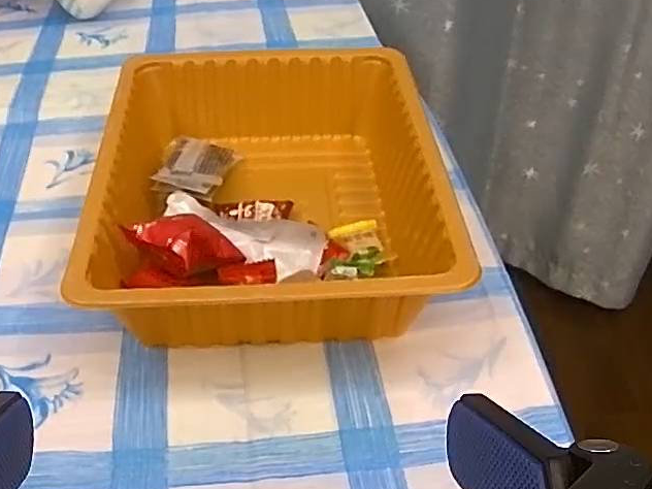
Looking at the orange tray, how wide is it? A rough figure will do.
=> about 21 centimetres
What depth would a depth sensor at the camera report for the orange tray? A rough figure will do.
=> about 50 centimetres
